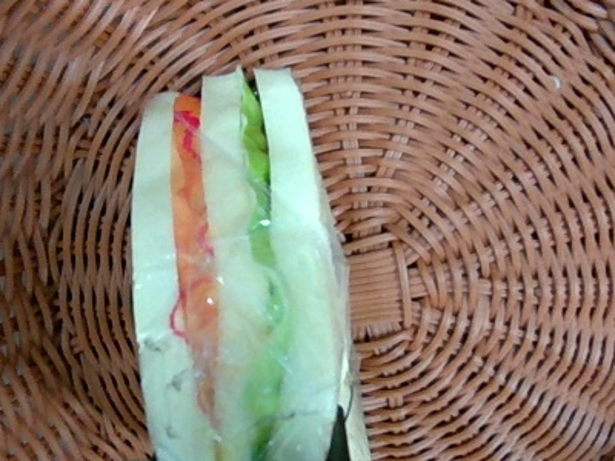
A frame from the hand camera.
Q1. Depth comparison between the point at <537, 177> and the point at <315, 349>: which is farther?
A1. point at <537, 177>

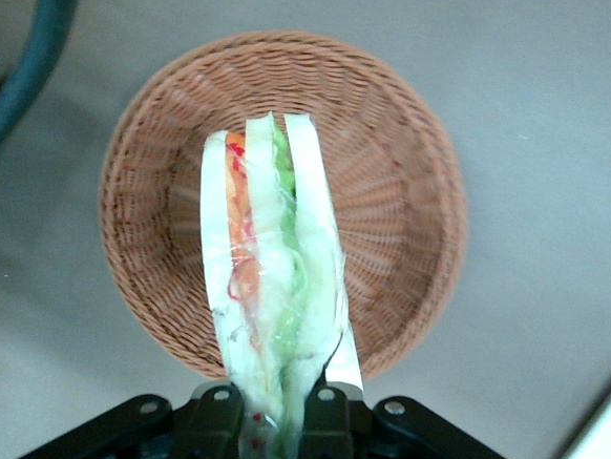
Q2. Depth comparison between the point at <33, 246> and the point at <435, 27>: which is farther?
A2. point at <33, 246>

